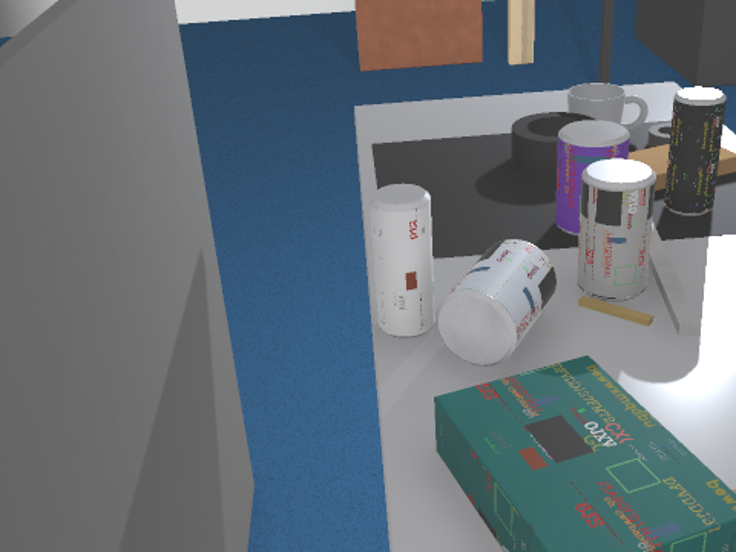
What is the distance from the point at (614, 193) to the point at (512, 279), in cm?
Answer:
12.8
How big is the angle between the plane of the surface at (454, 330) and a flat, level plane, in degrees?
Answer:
90
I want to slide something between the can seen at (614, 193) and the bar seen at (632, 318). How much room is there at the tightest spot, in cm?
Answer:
0.7
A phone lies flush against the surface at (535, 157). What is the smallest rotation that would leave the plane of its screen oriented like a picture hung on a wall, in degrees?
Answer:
0
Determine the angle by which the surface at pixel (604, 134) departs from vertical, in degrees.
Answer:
88
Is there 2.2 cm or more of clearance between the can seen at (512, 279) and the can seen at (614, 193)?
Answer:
yes
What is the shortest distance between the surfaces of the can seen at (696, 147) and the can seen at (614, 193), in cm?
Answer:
15.1
